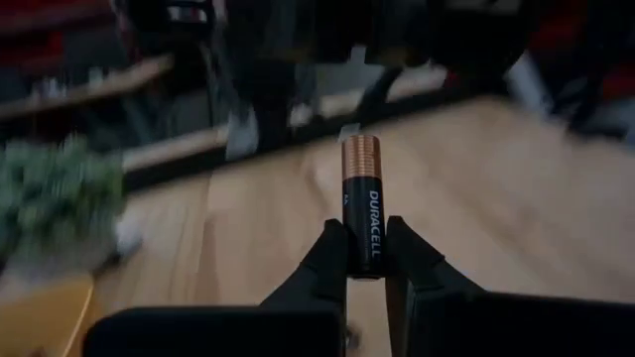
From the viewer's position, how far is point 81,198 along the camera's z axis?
0.312 metres

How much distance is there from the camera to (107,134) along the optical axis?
258.1 cm

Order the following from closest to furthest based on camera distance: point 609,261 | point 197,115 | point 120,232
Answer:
point 609,261, point 120,232, point 197,115

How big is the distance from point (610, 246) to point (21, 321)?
46.5cm

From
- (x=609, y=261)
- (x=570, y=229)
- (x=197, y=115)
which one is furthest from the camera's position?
(x=197, y=115)

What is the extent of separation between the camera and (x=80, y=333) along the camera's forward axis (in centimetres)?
20.6

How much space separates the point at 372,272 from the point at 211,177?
44.4 centimetres

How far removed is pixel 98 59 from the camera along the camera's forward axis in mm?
2476

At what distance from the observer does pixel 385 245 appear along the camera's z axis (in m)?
0.084

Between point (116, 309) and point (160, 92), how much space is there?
3.129 meters

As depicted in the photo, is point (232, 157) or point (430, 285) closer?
point (430, 285)

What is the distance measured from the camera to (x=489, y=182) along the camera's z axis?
1.136 feet

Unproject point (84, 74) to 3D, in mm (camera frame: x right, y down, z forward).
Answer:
(-1596, -724, 2162)

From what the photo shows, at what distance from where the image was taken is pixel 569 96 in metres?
0.438

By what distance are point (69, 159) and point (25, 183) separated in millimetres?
53

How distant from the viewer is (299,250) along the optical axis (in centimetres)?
31.6

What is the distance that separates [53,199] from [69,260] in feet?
0.212

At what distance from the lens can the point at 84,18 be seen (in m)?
2.580

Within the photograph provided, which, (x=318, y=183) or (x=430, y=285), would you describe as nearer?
(x=430, y=285)

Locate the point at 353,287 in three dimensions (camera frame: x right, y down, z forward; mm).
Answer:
(28, 87, 265)

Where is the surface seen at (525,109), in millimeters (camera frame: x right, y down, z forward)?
(305, -106, 472)

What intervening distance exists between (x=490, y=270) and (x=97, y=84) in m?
2.552
